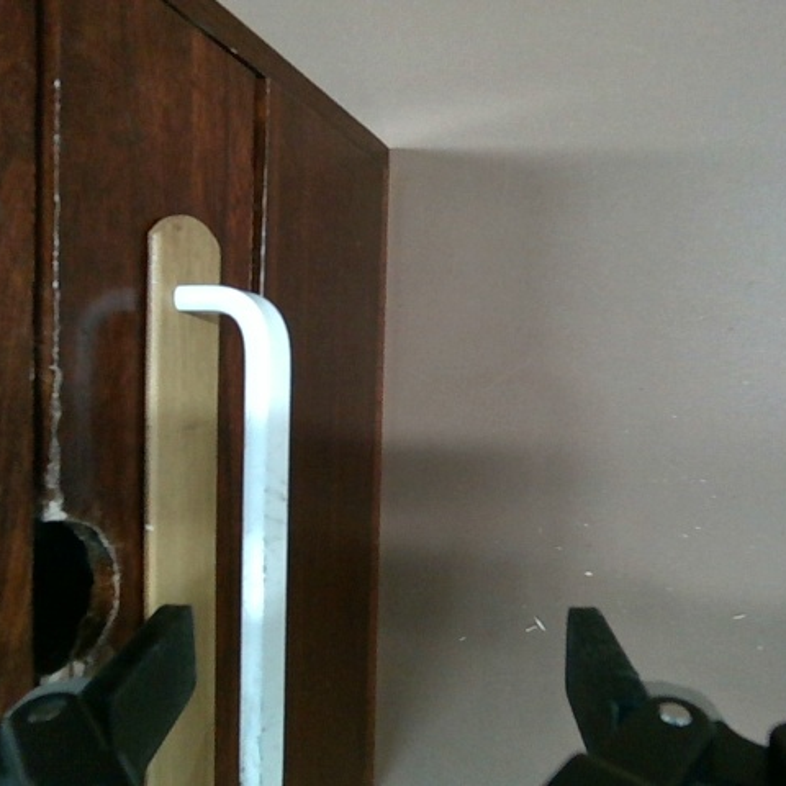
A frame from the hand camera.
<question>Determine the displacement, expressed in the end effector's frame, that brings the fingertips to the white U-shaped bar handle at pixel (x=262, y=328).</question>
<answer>left: 0.033 m, up: 0.081 m, forward: 0.017 m</answer>
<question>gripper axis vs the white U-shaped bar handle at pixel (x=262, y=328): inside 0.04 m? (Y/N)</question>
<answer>N</answer>
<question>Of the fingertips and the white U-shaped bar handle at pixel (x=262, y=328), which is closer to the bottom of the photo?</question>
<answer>the fingertips</answer>
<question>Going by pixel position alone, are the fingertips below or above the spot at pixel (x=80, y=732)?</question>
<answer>above</answer>
